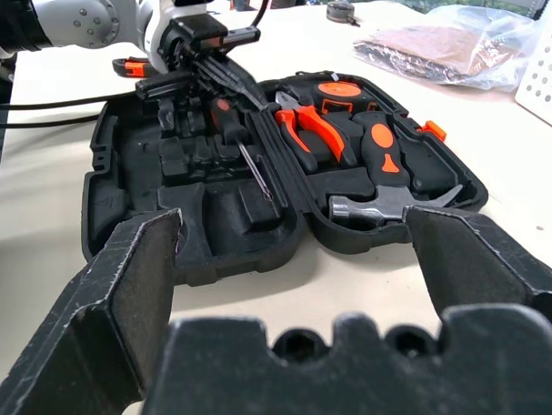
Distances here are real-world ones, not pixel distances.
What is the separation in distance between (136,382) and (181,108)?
0.317 metres

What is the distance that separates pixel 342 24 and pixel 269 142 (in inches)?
21.42

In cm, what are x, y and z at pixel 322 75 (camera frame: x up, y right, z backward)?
(15.1, 5.3, -41.1)

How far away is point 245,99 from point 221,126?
0.040 meters

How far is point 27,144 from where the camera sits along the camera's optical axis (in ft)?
1.099

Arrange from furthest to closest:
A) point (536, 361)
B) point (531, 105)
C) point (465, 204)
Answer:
point (531, 105) > point (465, 204) > point (536, 361)

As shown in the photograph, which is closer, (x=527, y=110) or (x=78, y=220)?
(x=78, y=220)

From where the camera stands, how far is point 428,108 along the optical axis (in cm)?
45.4

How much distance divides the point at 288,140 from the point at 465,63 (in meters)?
0.317

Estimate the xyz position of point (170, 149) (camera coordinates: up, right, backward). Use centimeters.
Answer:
(4.9, -8.8, -30.0)

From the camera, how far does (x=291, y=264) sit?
24.5cm

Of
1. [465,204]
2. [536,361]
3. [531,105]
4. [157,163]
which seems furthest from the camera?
[531,105]

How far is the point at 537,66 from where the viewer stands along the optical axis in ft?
1.396

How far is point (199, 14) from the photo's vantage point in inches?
12.24

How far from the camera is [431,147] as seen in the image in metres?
0.312

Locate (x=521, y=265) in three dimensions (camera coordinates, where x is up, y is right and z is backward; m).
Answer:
(-0.010, 0.043, -0.063)

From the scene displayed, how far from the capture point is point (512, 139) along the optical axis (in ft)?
1.318

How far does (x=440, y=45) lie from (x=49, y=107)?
0.517m

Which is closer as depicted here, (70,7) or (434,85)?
(70,7)

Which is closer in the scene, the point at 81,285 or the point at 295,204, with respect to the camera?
the point at 81,285

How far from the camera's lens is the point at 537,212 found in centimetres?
30.3

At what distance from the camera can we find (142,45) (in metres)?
0.329

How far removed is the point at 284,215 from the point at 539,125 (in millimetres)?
368
